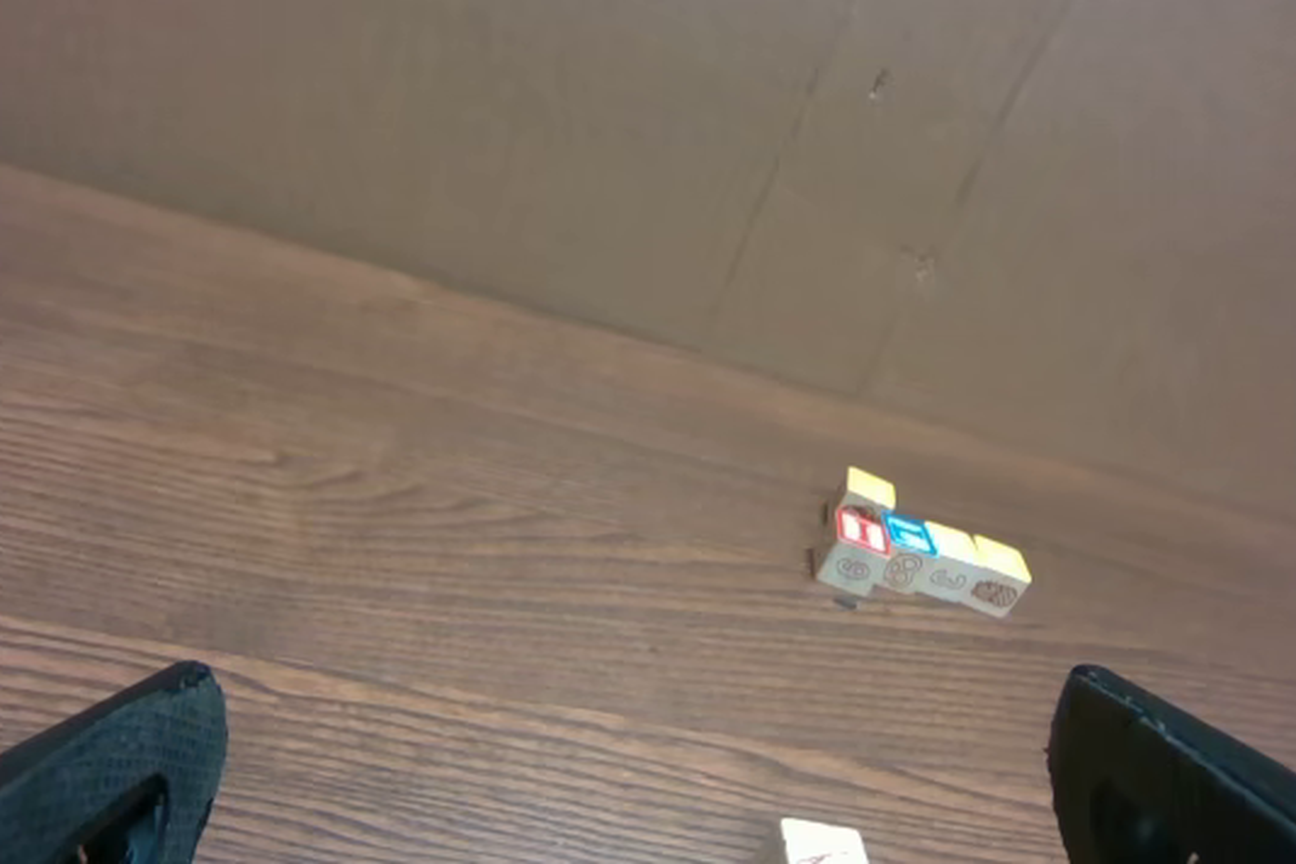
Width of the whitish block at pixel 853,552 please.
Options: 3 centimeters | 7 centimeters
Answer: 3 centimeters
how far away is the whitish block at pixel 853,552 from the camera in this shot
Options: 21 centimeters | 42 centimeters
Answer: 42 centimeters
